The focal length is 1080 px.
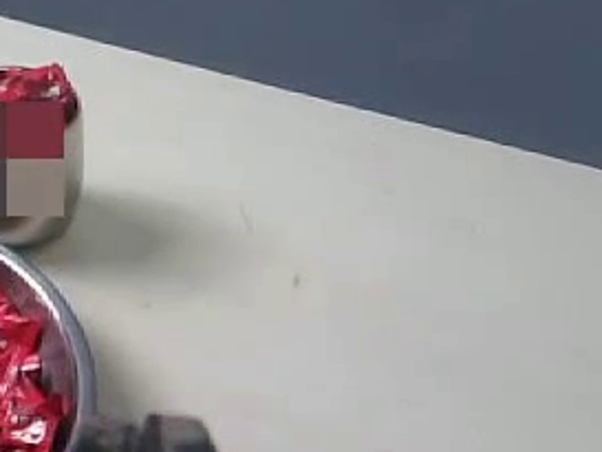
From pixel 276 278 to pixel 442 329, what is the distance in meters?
0.086

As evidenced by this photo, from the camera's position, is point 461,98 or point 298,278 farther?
point 461,98

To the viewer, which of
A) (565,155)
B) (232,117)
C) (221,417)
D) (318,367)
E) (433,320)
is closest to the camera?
(221,417)

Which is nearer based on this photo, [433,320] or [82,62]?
[433,320]

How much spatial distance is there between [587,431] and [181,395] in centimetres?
18.9

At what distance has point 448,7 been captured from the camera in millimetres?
970

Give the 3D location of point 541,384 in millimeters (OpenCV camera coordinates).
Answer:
(114, 76, 550)

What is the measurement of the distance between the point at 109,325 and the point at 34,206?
2.75 inches

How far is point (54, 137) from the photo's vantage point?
1.687ft

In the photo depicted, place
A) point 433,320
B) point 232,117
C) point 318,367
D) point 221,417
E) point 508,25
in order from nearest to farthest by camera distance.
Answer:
point 221,417 < point 318,367 < point 433,320 < point 232,117 < point 508,25

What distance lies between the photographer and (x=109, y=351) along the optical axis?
1.675 ft

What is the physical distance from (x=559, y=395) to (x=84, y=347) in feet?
0.762

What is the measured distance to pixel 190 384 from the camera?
1.658 feet

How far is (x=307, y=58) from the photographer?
1.035 meters

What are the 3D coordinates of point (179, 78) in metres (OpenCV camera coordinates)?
(-0.078, -0.096, 0.702)

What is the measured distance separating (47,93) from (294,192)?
0.555ft

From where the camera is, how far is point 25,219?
0.527 metres

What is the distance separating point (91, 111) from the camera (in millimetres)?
657

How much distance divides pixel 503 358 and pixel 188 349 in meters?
0.157

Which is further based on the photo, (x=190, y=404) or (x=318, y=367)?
(x=318, y=367)

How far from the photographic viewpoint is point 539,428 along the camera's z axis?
0.528 m

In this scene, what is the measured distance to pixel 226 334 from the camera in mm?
534

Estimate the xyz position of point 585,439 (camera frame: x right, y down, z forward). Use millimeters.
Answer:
(128, 98, 527)
